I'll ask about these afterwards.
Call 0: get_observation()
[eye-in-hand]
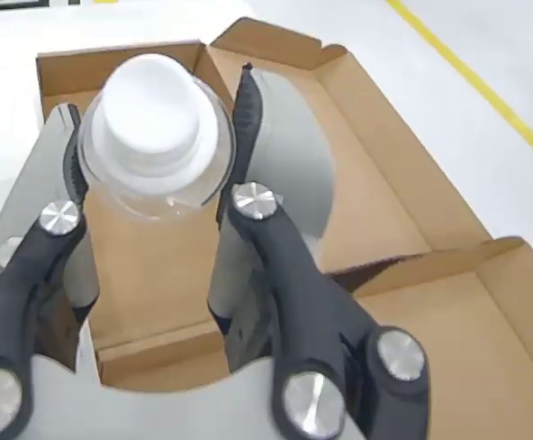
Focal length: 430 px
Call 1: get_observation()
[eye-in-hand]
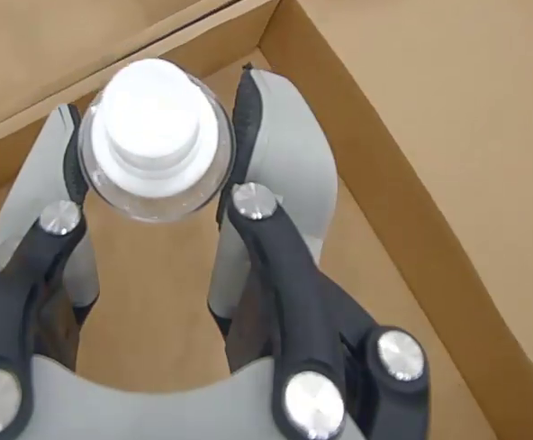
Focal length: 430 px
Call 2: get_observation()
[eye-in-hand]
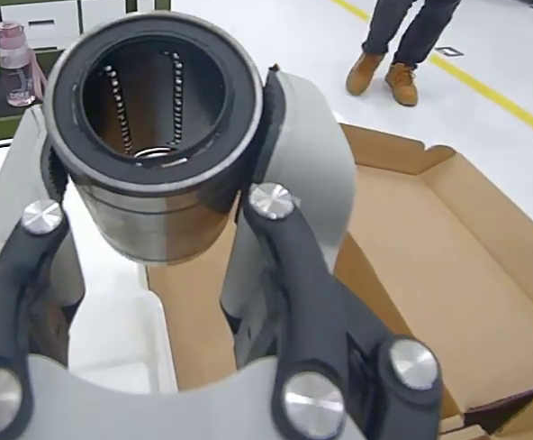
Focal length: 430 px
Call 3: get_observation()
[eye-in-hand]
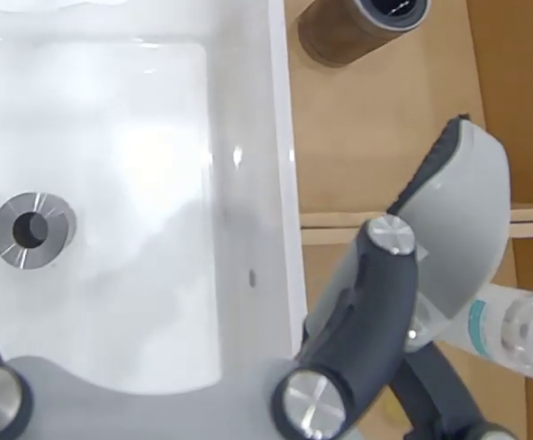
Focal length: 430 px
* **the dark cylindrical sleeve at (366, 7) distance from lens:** 9.3 in
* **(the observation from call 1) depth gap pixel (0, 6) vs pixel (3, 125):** 2.0 in
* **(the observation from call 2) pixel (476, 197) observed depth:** 24.2 in
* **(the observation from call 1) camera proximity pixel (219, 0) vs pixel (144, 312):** Pixel (219, 0)
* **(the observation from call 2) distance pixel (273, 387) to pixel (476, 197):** 24.0 in
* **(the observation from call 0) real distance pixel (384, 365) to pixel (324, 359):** 0.4 in
